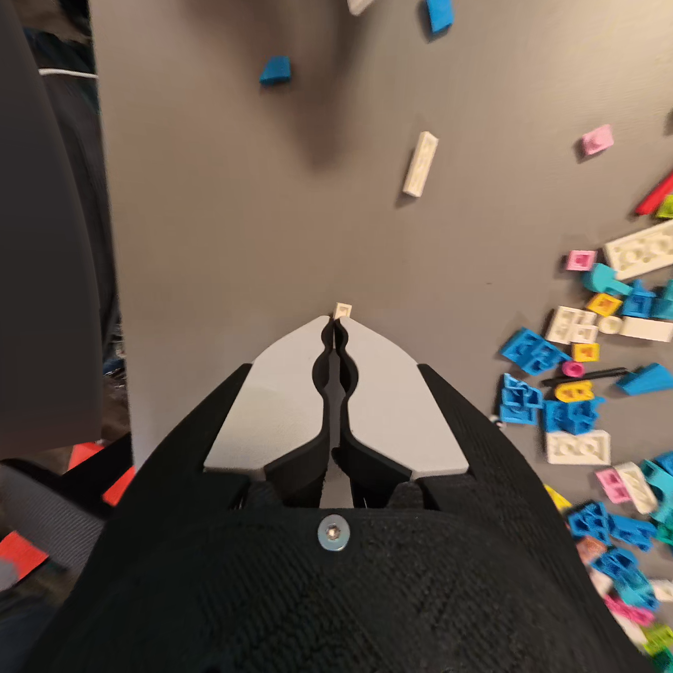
### Which is closer to where the photo was taken from, the spot at pixel (232, 326) or the spot at pixel (422, 15)?
The spot at pixel (422, 15).

### Please tell me the depth of the spot at pixel (527, 122) as seen from the camera. Roughly is fine. Spell it out.
Twelve centimetres.

### please estimate depth for the spot at pixel (422, 216)
Roughly is fine. Spell it out.
Fourteen centimetres.

### Would you say the spot at pixel (588, 141) sits under 20 centimetres away from the camera?
Yep.

### Tell me the distance between the camera and the spot at pixel (475, 228). Roughly is fine. Spell it out.
Thirteen centimetres.

### Depth reading at the spot at pixel (666, 380)? Roughly is fine. Spell it out.
Twelve centimetres.

